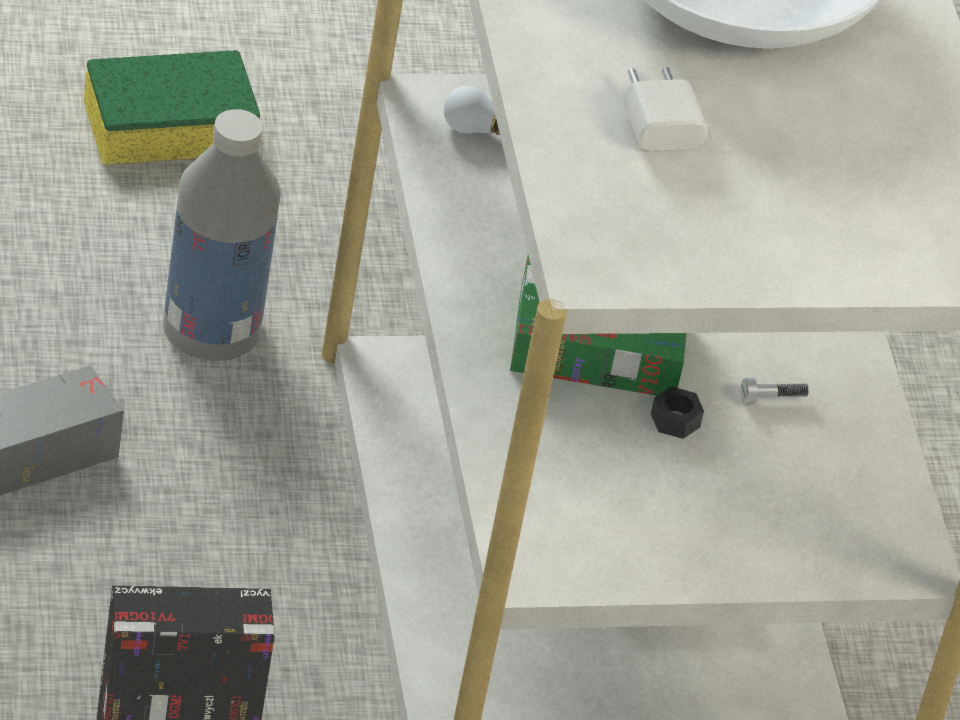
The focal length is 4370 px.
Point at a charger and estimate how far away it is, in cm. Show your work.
Position in the image: (664, 113)
Edge pixels: (630, 120), (695, 96)
Size in the image = √((695 − 630)² + (120 − 96)²) = 69 px
Physical size ≈ 3.8 cm
Distance = focal length × physical size / size in the image = 4370 × 3.8 / 69 = 240.7 cm
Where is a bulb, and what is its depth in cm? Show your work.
Position in the image: (470, 111)
Edge pixels: (472, 86), (472, 132)
Size in the image = 132 − 86 = 46 px
Physical size ≈ 2.8 cm
Distance = focal length × physical size / size in the image = 4370 × 2.8 / 46 = 266.0 cm
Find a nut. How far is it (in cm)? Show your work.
Position in the image: (678, 404)
Edge pixels: (652, 406), (701, 418)
Size in the image = √((701 − 652)² + (418 − 406)²) = 50 px
Physical size ≈ 2.9 cm
Distance = focal length × physical size / size in the image = 4370 × 2.9 / 50 = 253.5 cm
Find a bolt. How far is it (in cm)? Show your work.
Position in the image: (770, 390)
Edge pixels: (740, 391), (808, 391)
Size in the image = 808 − 740 = 68 px
Physical size ≈ 4.1 cm
Distance = focal length × physical size / size in the image = 4370 × 4.1 / 68 = 263.5 cm
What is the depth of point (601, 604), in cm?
239.0
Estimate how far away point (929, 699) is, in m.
2.483
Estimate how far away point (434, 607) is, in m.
2.681
